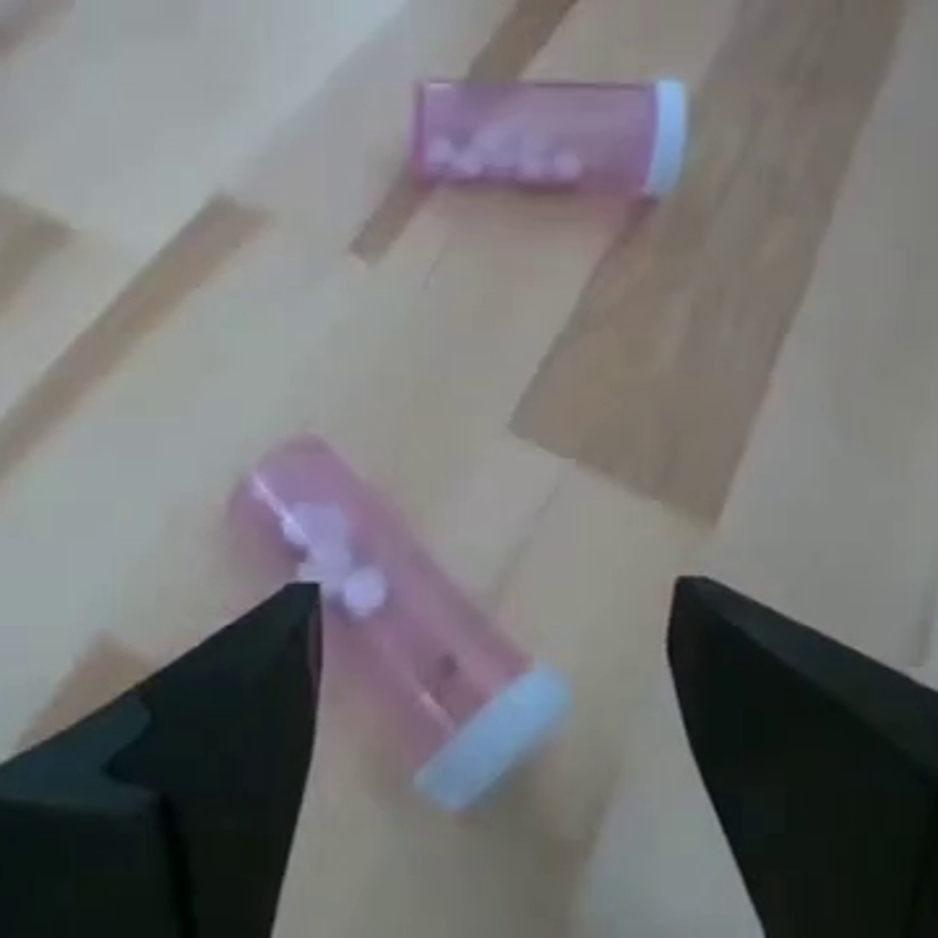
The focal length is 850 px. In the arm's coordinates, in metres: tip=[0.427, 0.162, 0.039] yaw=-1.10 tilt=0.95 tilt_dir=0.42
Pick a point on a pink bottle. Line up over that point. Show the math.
Pink bottle: at (475, 702)
Spot straight below the gripper: (471, 698)
Gap right in the picture ≈ 0.001 m
Gap up in the picture ≈ 0.000 m
Picture right, in the arm's axes = (cos(yaw), sin(yaw)) = (cos(-1.10), sin(-1.10)) = (0.454, -0.891)
Picture up, in the arm's axes = (-sin(yaw), cos(yaw)) = (0.891, 0.454)
Move = gap right × picture right + gap up × picture up = 0.001 × (0.454, -0.891) + 0.000 × (0.891, 0.454) = (0.000, -0.001) m
New position = tip + move = (0.427, 0.162) + (0.000, -0.001) = (0.427, 0.161) m
Length of the move = √(0.000² + (-0.001)²) = 0.001 m
Lined up before moving (within 0.02 m)? 0.001 < 0.02, so yes
